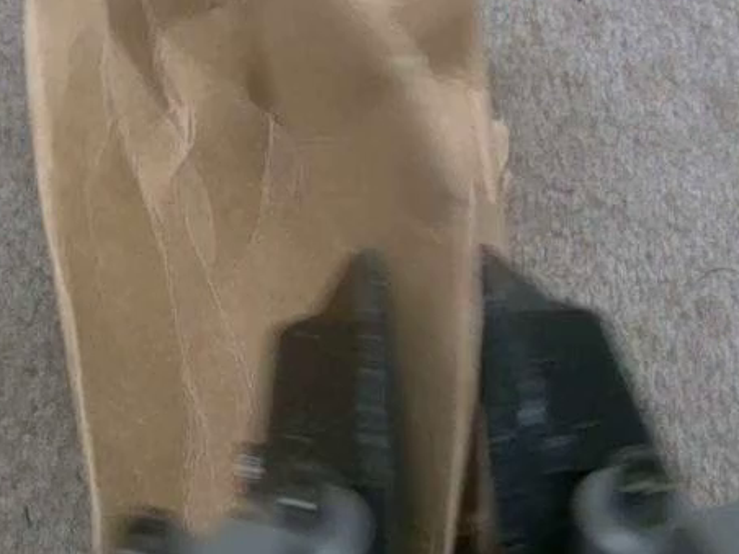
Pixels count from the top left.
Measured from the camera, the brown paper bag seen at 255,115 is 17 cm away.
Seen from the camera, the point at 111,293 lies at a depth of 16 cm.
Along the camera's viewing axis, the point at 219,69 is 17 cm out.
